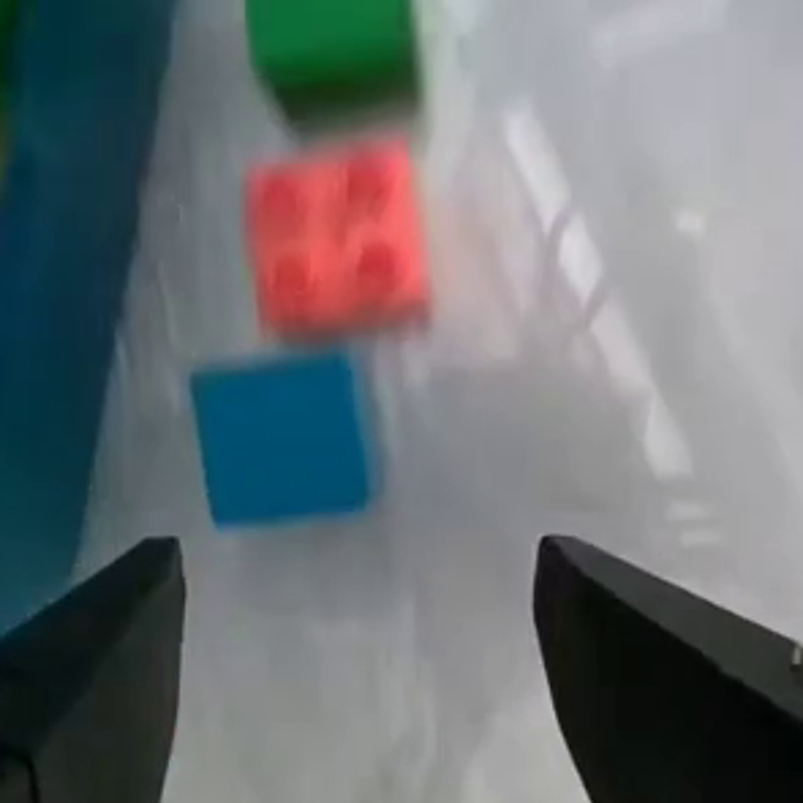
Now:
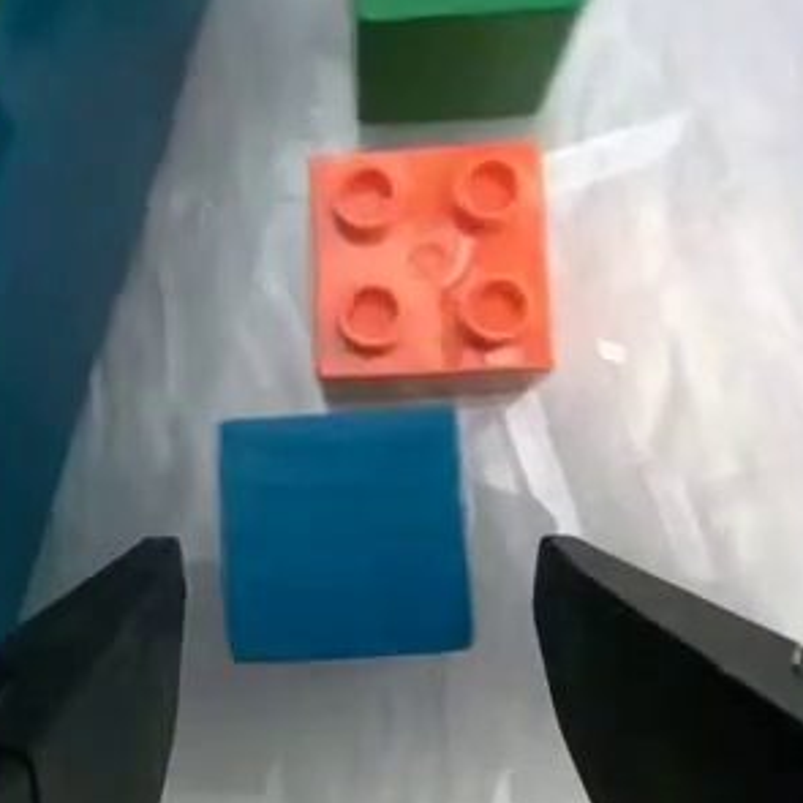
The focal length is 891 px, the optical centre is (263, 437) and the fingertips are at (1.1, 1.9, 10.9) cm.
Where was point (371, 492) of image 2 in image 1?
[292, 409]
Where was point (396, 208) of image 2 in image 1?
[303, 204]
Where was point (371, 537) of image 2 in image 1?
[295, 438]
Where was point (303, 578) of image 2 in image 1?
[256, 470]
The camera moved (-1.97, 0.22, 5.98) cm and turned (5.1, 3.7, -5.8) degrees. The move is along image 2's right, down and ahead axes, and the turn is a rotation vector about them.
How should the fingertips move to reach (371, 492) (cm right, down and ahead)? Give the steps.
In image 1: (292, 409)
Lens distortion: small
Corrected for the turn = (292, 409) rotated by (-5.1, -3.7, 5.8) degrees = (233, 488)
Disparity in x = 233 − 371 = -138 px
Pixels from centre = 233 − 263 = -30 px
Depth = (focal length × move right − pixels from centre × move ahead) / disparity = (891 × (-1.97) − (-30) × 5.98) / (-138) = (-1755.27 − (-179.4)) / (-138) = -1575.87 / (-138) = 11.4 cm
Right of the camera = (x − centre x) × depth / focal length = (371 − 263) × 11.4 / 891 = 1.4 cm
Down from the camera = (y − centre y) × depth / focal length = (492 − 437) × 11.4 / 891 = 0.7 cm
From the fingertips = (right, down, depth) − fingertips = (1.4, 0.7, 11.4) − (1.1, 1.9, 10.9) = (0.3, -1.2, 0.5) cm
Between the fingers? maybe
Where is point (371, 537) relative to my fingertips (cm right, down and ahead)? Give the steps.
In image 1: (295, 438)
Lens distortion: small
Corrected for the turn = (295, 438) rotated by (-5.1, -3.7, 5.8) degrees = (233, 518)
Disparity in x = 233 − 371 = -138 px
Pixels from centre = 233 − 263 = -30 px
Depth = (focal length × move right − pixels from centre × move ahead) / disparity = (891 × (-1.97) − (-30) × 5.98) / (-138) = (-1755.27 − (-179.4)) / (-138) = -1575.87 / (-138) = 11.4 cm
Right of the camera = (x − centre x) × depth / focal length = (371 − 263) × 11.4 / 891 = 1.4 cm
Down from the camera = (y − centre y) × depth / focal length = (537 − 437) × 11.4 / 891 = 1.3 cm
From the fingertips = (right, down, depth) − fingertips = (1.4, 1.3, 11.4) − (1.1, 1.9, 10.9) = (0.3, -0.6, 0.5) cm
Between the fingers? maybe
